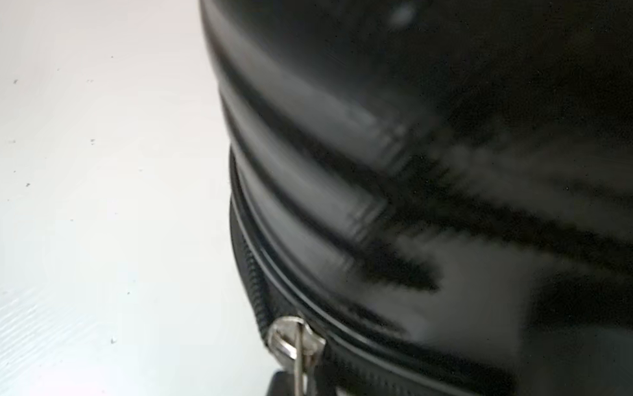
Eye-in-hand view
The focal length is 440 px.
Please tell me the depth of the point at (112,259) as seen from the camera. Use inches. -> About 9.2 inches from the camera.
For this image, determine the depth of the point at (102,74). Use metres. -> The camera is 0.301 metres from the point at (102,74).
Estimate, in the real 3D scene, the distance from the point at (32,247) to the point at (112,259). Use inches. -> ~1.9 inches
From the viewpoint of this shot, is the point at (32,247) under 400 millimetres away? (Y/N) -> Y
